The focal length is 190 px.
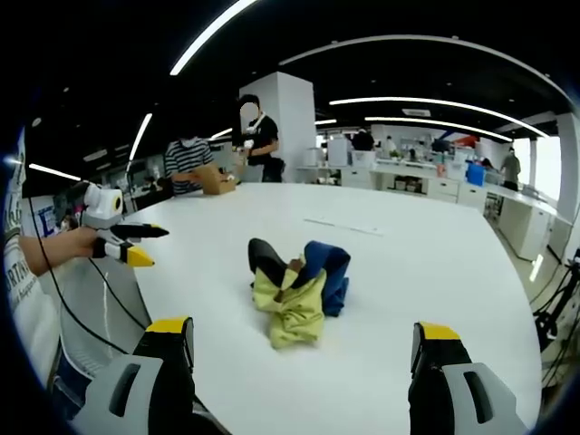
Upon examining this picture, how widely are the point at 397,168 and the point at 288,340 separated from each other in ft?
9.838

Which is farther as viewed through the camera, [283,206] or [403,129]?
[403,129]

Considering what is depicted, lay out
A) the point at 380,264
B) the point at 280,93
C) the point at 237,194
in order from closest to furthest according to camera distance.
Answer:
the point at 380,264
the point at 237,194
the point at 280,93

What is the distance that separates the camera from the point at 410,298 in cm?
29.6

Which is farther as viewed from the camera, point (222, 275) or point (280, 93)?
point (280, 93)

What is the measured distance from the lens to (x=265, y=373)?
196 millimetres

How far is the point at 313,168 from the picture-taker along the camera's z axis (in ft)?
8.870

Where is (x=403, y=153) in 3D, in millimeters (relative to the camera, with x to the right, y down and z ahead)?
(3070, -2351, 4740)

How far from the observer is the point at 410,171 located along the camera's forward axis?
2.260 meters

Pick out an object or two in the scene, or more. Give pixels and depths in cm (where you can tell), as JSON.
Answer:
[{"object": "garment", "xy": [297, 289], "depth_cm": 28.2}, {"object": "brown box", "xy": [216, 181], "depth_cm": 131.0}, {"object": "striped shirt", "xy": [189, 159]}]

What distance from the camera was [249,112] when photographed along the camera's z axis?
1.559 metres

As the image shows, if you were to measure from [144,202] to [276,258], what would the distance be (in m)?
4.731

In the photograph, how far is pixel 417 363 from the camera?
6.4 cm

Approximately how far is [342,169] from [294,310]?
2.456 meters

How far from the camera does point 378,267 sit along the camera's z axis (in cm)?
39.7

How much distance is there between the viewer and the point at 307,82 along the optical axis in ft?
9.211

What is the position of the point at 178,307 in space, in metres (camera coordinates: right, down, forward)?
(-0.242, 0.148, 0.305)

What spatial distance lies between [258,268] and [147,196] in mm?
4688
